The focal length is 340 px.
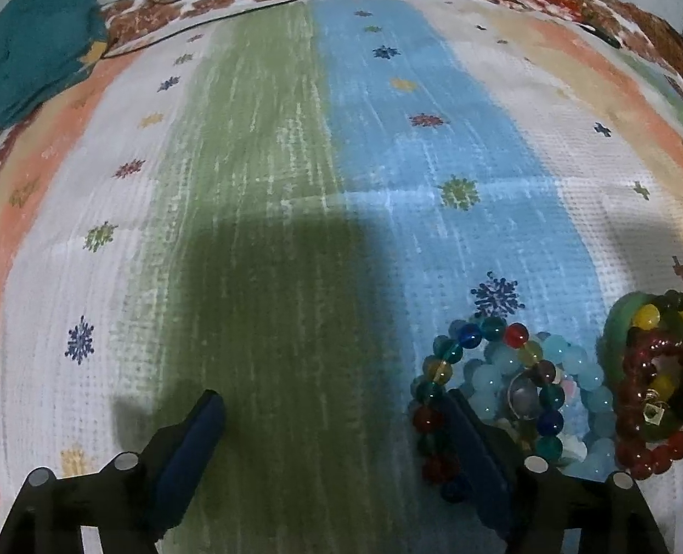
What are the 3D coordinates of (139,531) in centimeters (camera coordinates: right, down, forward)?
(-3.9, 4.8, 4.2)

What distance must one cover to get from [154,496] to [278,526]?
5.0 cm

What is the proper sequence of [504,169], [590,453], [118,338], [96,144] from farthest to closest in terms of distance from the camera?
[96,144]
[504,169]
[118,338]
[590,453]

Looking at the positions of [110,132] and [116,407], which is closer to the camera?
[116,407]

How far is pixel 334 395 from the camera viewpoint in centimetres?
11.0

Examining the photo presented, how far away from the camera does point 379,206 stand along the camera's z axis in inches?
5.95

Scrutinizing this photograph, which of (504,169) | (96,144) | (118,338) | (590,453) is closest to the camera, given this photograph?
(590,453)

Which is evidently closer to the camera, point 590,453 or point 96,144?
point 590,453

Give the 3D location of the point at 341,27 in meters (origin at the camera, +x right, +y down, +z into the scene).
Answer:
(0.002, -0.251, 0.270)

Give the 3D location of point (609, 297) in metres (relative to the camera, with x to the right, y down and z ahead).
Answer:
(0.126, 0.006, 0.122)

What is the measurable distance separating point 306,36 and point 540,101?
0.212m

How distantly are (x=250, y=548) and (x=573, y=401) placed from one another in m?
0.130

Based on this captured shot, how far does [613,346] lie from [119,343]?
213 mm

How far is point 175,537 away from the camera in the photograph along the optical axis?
80 millimetres

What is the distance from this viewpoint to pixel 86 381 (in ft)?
0.360

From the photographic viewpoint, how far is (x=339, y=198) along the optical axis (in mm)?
154

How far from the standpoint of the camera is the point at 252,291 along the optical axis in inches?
5.17

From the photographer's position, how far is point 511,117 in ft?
0.607

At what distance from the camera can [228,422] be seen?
0.343 feet

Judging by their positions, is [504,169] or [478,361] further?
[504,169]

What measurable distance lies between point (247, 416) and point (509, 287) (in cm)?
11.4

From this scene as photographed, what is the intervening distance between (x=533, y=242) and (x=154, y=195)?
194mm

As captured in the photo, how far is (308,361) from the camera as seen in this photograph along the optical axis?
0.382ft
